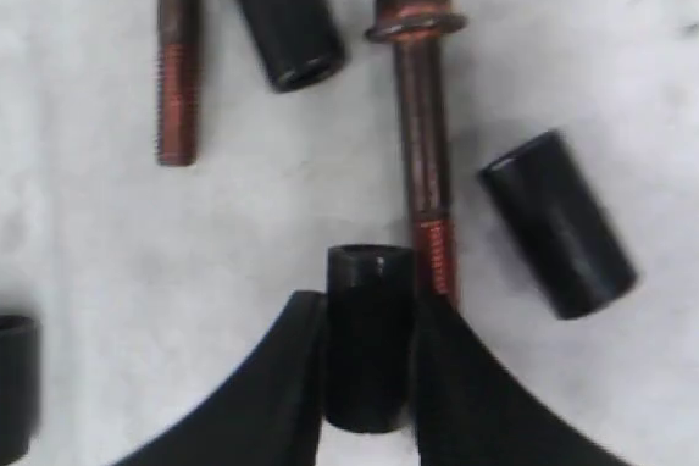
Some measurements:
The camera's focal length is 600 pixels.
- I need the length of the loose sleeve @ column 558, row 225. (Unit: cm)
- ~3 centimeters.
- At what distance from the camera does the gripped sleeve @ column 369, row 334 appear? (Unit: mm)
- ~112 millimeters.
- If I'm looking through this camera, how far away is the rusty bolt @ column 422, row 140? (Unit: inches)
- ~5 inches.
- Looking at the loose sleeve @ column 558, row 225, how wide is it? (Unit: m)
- ~0.02 meters.
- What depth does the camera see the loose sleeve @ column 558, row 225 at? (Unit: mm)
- ~118 millimeters.
